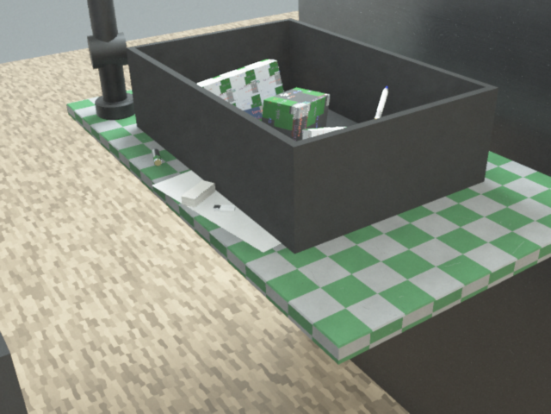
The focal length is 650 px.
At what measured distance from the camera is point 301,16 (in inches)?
70.50

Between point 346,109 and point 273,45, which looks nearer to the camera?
point 346,109

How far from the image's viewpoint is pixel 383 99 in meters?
1.169

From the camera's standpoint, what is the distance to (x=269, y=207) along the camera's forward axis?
97.3 centimetres

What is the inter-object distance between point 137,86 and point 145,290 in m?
1.294

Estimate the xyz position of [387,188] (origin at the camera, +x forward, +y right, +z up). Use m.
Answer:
(1.002, 0.173, 0.029)

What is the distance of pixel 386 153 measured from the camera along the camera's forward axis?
96.9 cm

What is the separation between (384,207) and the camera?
1015 mm

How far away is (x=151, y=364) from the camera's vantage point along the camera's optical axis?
211.3cm

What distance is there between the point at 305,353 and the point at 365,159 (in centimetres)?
131.4

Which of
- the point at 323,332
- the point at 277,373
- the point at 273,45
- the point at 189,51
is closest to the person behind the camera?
the point at 323,332

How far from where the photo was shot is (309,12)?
5.760ft

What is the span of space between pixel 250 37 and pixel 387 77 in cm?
35.5

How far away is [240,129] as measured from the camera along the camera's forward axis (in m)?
0.982

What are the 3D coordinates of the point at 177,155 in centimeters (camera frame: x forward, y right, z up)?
(123.4, -18.5, 9.7)

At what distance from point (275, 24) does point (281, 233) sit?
2.198 feet

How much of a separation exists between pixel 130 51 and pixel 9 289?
5.034 feet

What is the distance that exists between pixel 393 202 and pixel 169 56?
1.988 ft

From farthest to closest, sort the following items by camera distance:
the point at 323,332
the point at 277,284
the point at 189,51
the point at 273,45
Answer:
the point at 273,45 → the point at 189,51 → the point at 277,284 → the point at 323,332

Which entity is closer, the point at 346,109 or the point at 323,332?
the point at 323,332

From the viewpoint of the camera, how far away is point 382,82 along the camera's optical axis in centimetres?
126.6

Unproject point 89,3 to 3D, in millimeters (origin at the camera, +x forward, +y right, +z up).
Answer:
(1334, -382, 418)
